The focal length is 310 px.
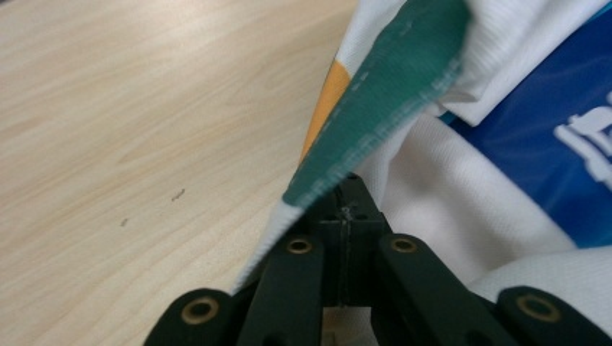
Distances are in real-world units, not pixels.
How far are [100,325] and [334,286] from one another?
0.479 ft

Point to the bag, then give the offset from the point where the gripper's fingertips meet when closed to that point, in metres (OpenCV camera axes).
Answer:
(390, 87), offset (0.011, -0.028, -0.039)

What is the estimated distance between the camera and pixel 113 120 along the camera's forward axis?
0.647 feet

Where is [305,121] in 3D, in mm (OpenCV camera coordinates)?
(-1, -31, 190)

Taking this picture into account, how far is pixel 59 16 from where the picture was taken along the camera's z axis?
225 millimetres

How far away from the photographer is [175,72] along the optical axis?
0.676 ft

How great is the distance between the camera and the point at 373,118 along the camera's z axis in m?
0.075

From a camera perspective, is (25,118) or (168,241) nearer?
(168,241)

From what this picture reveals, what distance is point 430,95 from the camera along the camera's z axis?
0.236 ft

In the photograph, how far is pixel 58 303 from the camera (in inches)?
6.47

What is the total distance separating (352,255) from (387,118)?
0.035 m

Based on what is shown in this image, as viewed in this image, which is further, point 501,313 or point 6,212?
point 6,212

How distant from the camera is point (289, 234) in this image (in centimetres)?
8.4

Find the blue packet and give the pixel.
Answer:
(549, 144)

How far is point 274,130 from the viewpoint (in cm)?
18.9

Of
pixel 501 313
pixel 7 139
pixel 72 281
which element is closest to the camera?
pixel 501 313

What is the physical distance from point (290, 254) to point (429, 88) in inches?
1.93

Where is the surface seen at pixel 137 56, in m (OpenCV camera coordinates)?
(-0.114, -0.079, 0.211)

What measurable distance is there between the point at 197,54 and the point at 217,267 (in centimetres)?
14.0
